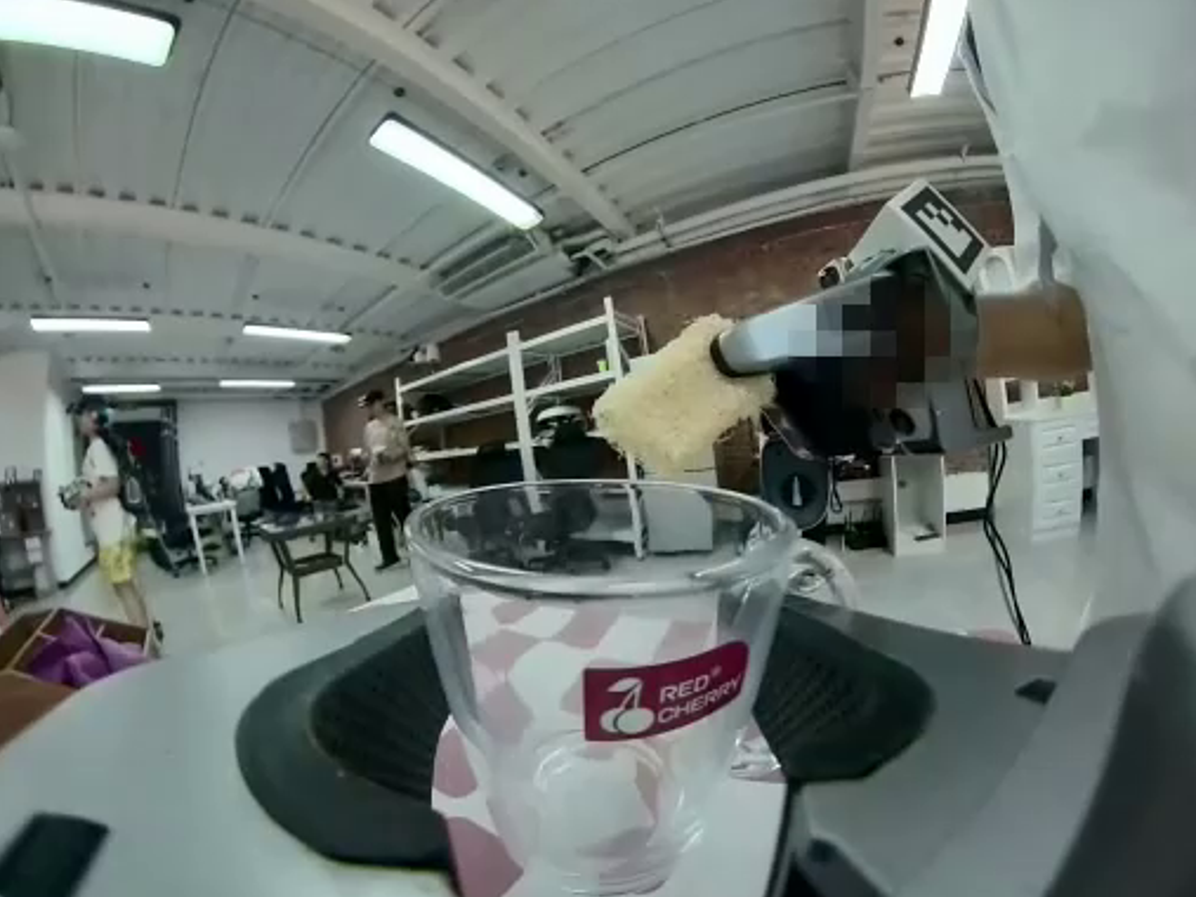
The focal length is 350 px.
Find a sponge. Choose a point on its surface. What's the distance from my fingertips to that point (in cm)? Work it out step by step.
Where the fingertips would meet: at (626, 590), depth ≈ 11.0 cm
Sponge: at (664, 411), depth ≈ 16.2 cm
Forward = object depth - fingertip depth = 16.2 - 11.0 = 5.2 cm
Right of the fingertips ≈ 2.0 cm
Down from the fingertips ≈ -6.0 cm
Total distance = √(forward² + right² + down²) = √(5.2² + 2.0² + (-6.0)²) = 8.2 cm
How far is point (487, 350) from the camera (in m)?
4.10
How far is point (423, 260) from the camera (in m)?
3.15
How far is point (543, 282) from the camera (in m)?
3.47
